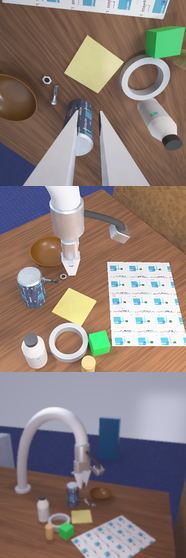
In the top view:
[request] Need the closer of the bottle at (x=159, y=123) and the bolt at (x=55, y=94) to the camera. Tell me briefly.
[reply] Should be the bottle.
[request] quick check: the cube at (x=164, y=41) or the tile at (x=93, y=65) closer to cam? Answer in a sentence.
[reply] The cube sits closer.
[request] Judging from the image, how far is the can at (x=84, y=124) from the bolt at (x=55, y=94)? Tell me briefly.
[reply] Best guess: 111 mm.
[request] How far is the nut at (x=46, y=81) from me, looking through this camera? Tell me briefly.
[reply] Estimated at 295 mm.
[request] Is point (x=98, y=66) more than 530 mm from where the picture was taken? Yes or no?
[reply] No.
